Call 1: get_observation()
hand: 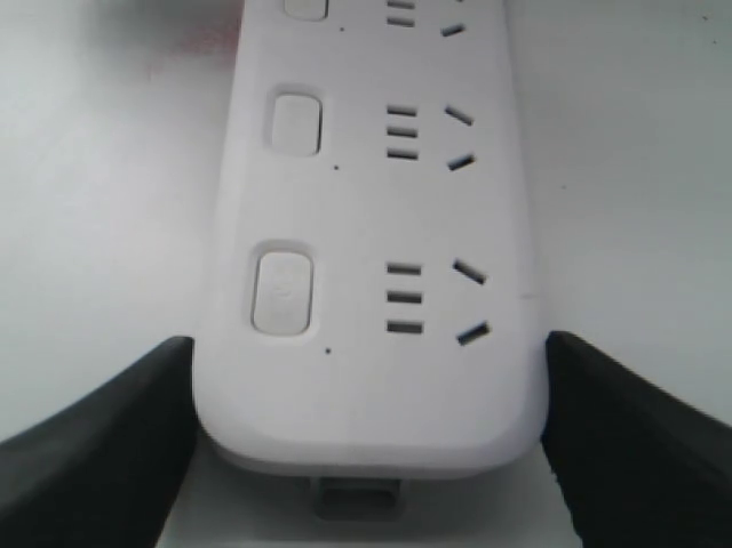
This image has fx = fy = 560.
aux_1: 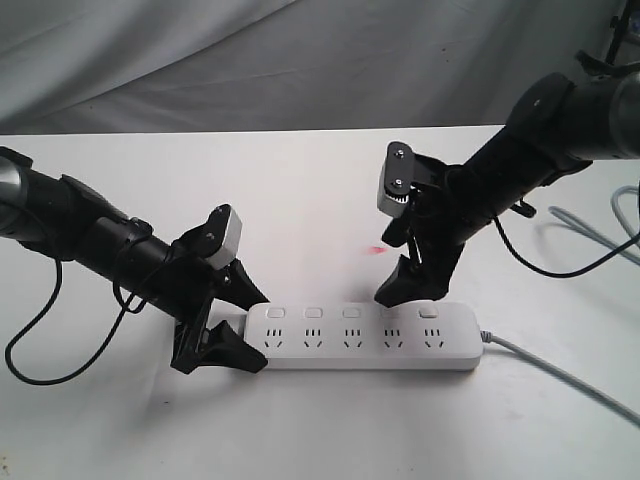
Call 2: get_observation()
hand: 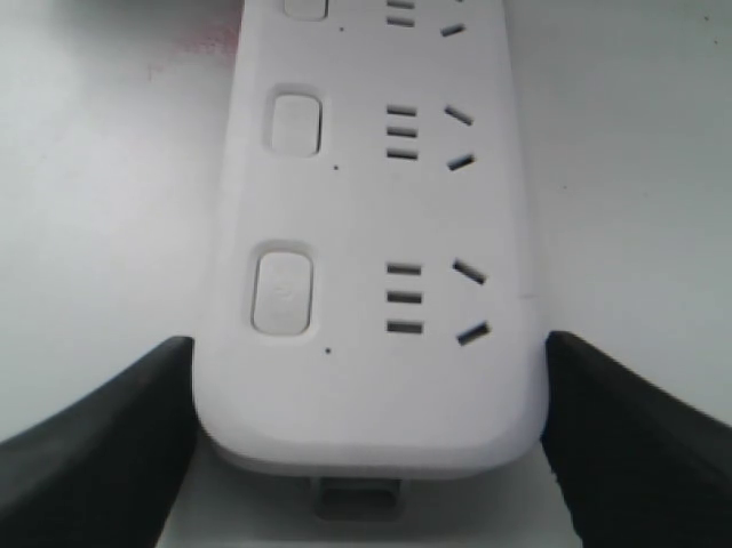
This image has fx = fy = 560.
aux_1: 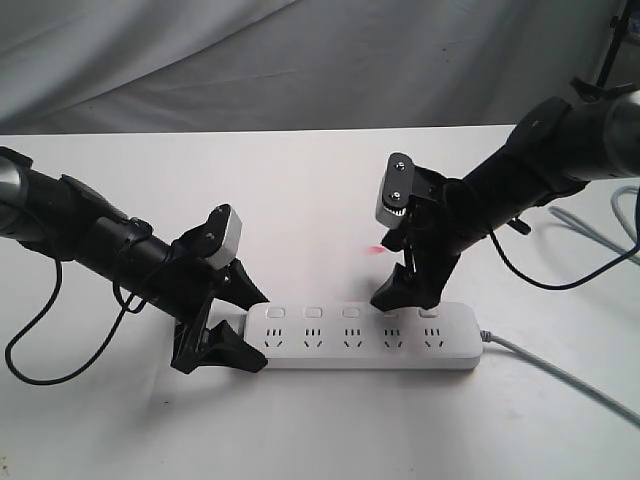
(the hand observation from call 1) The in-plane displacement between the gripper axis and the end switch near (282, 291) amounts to 17 mm left and 28 mm up.
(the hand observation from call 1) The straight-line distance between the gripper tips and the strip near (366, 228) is 37 mm.
